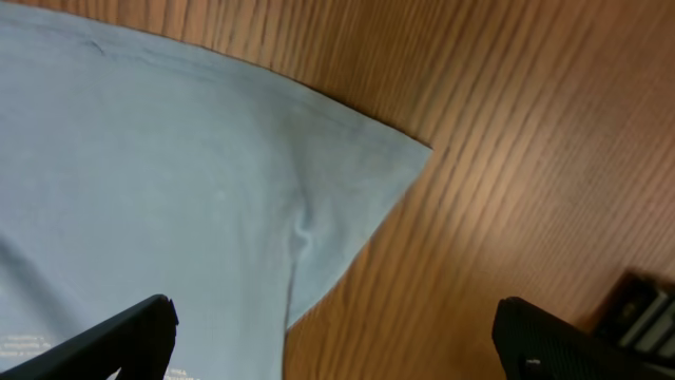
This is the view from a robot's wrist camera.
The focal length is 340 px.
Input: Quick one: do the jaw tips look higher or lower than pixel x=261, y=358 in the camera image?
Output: higher
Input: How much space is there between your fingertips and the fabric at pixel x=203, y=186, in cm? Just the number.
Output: 14.9
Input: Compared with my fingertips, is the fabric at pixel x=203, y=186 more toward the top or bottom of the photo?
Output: top
